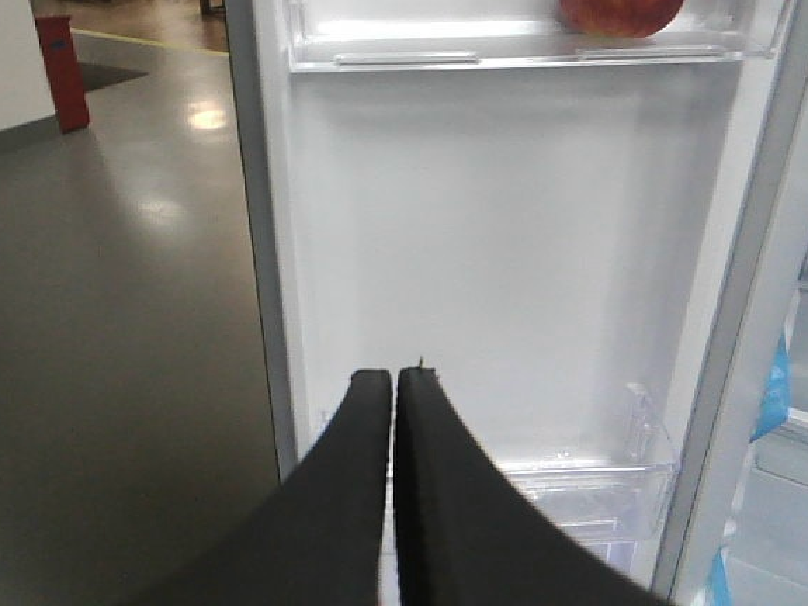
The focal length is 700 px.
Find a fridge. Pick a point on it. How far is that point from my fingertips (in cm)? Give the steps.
Where the fingertips would meet: pixel (393, 427), depth ≈ 12.0 cm
Fridge: pixel (499, 197), depth ≈ 50.0 cm
Forward = object depth - fingertip depth = 50.0 - 12.0 = 38.0 cm
Right of the fingertips ≈ 7.6 cm
Down from the fingertips ≈ -7.0 cm
Straight-line distance = sqrt(forward^2 + right^2 + down^2) = sqrt(38.0^2 + 7.6^2 + (-7.0)^2) = 39.4 cm
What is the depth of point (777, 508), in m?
1.06
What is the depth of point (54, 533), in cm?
146.7
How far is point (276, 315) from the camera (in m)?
0.53
